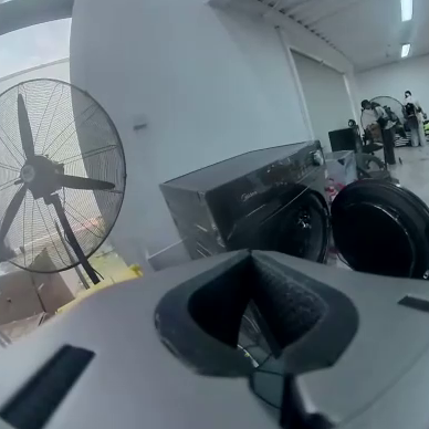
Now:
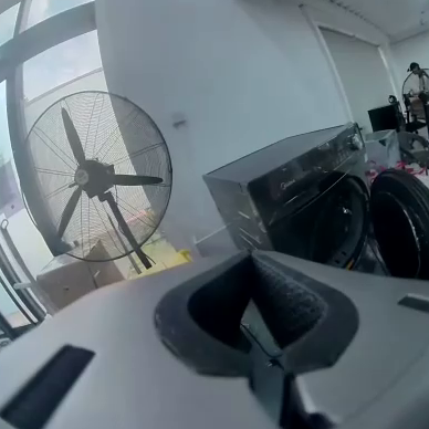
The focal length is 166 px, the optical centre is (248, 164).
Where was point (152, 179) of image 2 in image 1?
[103, 184]
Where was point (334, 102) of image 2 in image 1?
[297, 121]
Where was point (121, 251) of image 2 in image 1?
[66, 263]
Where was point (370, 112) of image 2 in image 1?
[331, 133]
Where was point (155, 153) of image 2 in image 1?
[109, 155]
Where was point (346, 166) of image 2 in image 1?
[307, 181]
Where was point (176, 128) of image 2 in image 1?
[135, 132]
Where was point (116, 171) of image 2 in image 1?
[66, 172]
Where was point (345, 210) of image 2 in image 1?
[305, 225]
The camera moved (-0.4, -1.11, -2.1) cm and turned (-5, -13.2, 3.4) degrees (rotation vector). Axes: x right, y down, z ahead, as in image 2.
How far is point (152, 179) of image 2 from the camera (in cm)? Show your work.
In image 1: (103, 184)
Lens distortion: too large to triangulate
Depth ≈ 72.0 cm
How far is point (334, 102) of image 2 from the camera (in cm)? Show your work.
In image 1: (297, 121)
Lens distortion: too large to triangulate
Depth ≈ 193.2 cm
